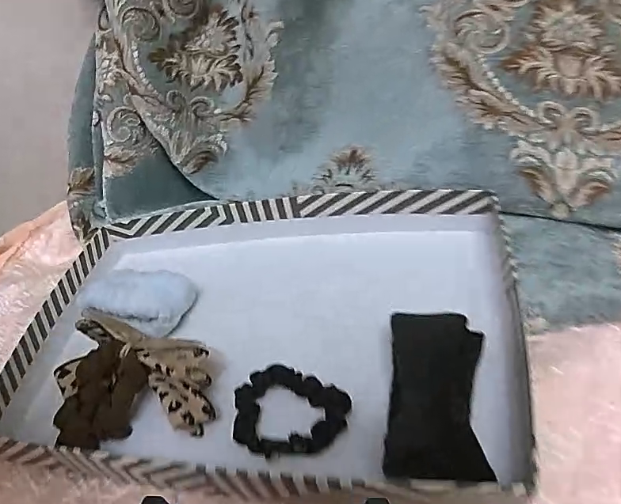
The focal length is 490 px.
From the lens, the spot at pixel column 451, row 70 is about 345 mm away.
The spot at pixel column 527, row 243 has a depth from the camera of 334 mm.
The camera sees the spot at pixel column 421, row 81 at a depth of 356 mm.
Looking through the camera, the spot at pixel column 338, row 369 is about 275 mm away.
